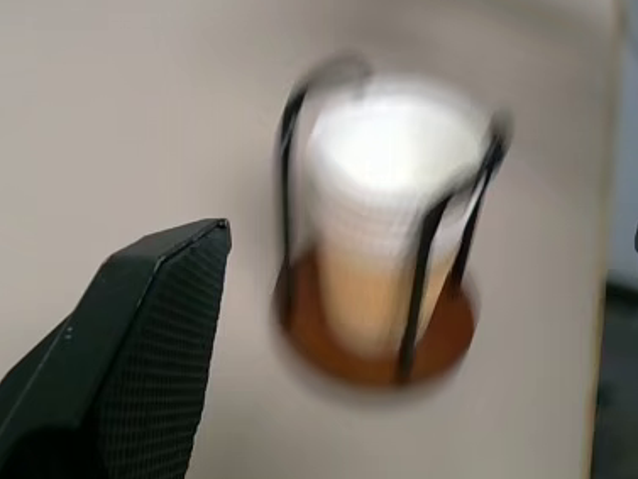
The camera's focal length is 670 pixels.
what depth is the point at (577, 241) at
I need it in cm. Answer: 38.9 centimetres
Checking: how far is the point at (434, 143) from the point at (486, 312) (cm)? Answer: 10.8 centimetres
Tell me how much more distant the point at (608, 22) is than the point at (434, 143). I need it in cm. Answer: 27.4 centimetres
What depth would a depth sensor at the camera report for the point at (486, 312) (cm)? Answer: 35.2 centimetres
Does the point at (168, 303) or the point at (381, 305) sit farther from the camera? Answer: The point at (381, 305)
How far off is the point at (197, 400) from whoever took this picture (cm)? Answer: 9.0 centimetres
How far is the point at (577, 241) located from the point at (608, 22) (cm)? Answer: 28.4 centimetres
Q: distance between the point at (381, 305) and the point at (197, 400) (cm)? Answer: 20.6 centimetres
